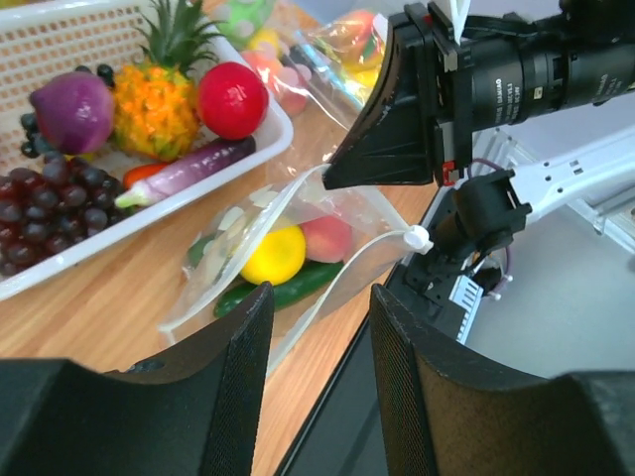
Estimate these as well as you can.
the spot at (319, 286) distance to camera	44.7cm
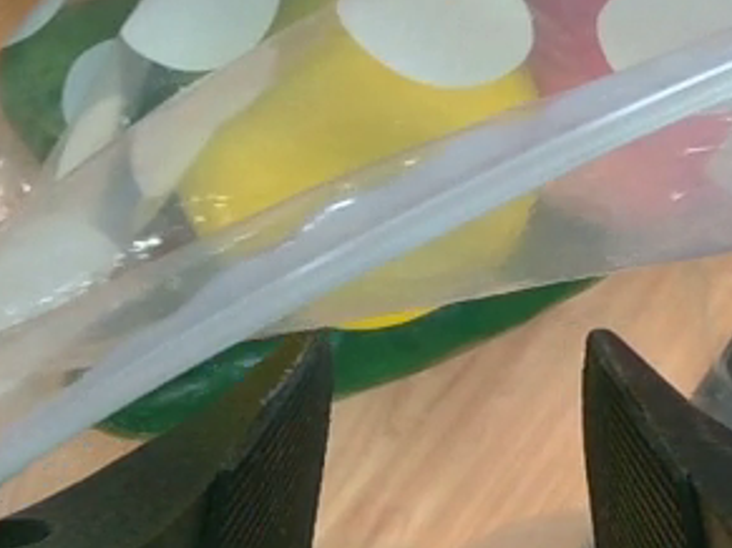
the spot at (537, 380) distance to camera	30.5cm
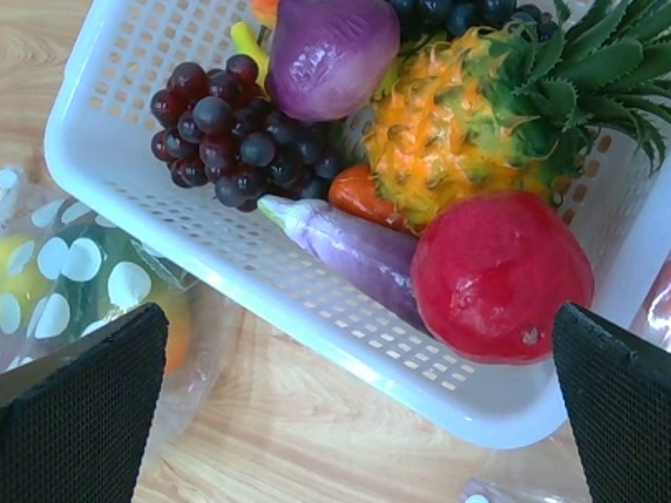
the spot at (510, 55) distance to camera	28.7cm
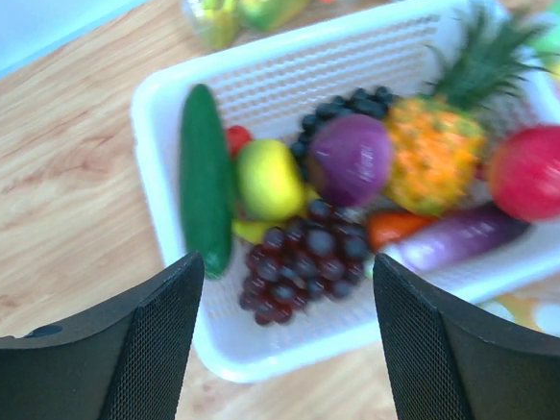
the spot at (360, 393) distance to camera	35.8cm
